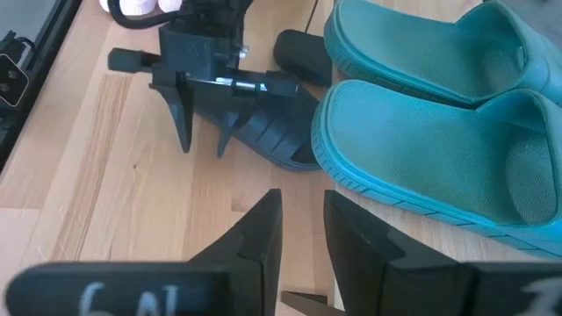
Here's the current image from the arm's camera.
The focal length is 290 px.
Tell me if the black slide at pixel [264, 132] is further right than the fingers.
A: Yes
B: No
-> B
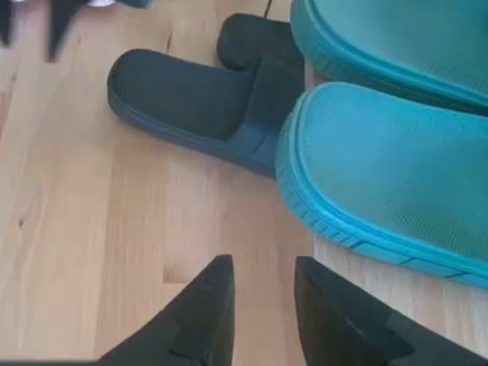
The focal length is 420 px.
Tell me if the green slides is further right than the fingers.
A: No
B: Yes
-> B
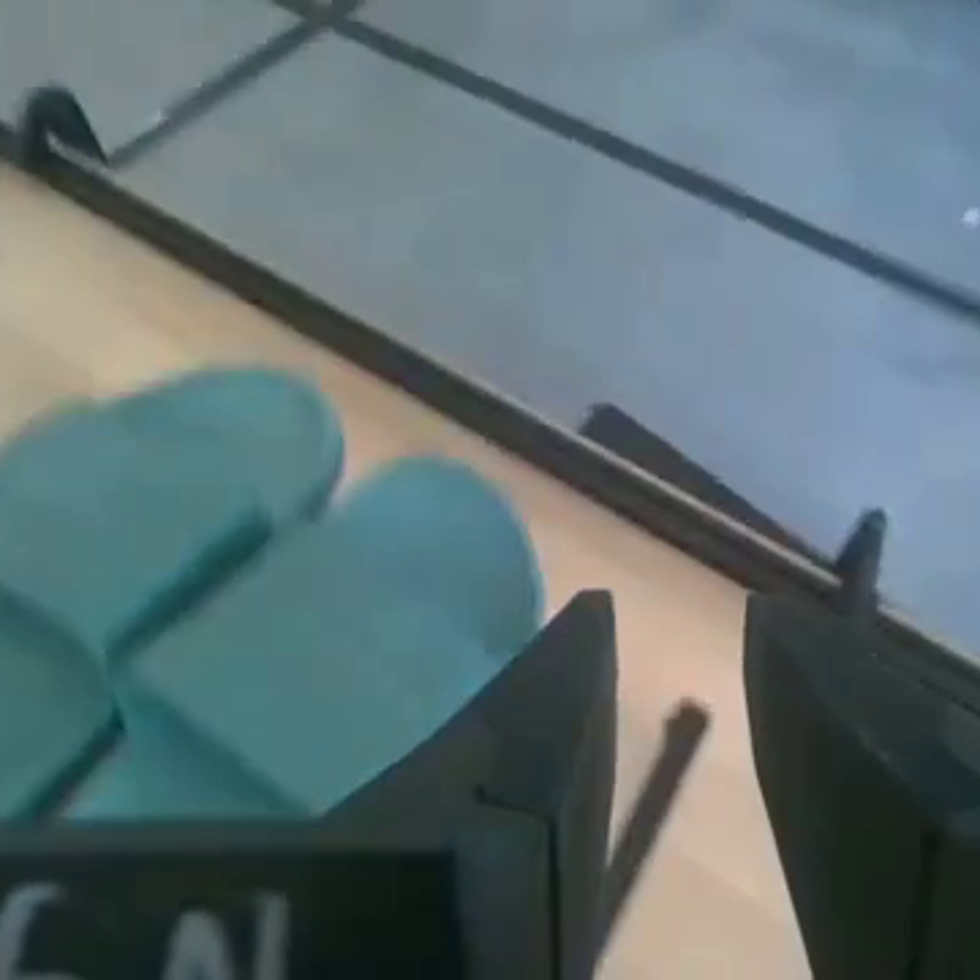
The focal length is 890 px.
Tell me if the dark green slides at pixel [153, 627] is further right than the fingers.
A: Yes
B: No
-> B
